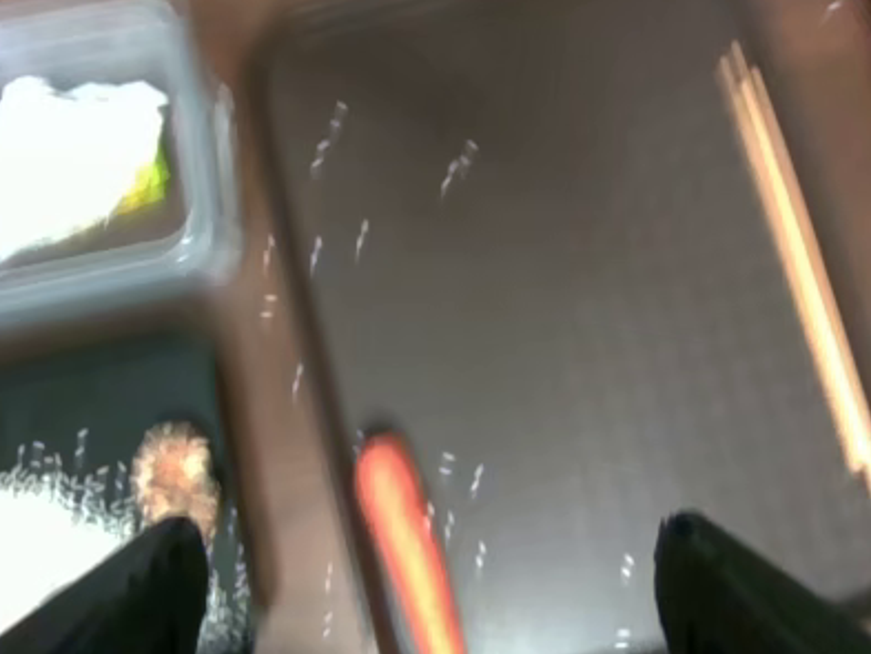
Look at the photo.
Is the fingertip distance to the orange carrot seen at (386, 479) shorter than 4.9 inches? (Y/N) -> N
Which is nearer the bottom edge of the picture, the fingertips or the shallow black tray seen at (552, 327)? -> the fingertips
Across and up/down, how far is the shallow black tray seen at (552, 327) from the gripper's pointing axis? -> 2.6 inches right / 4.6 inches down
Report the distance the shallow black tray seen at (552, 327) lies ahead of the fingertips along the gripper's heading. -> 10.9 inches
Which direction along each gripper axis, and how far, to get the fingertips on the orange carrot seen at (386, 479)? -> 0.9 inches left / 6.8 inches down / 8.5 inches forward
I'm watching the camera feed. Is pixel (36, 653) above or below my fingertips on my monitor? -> below
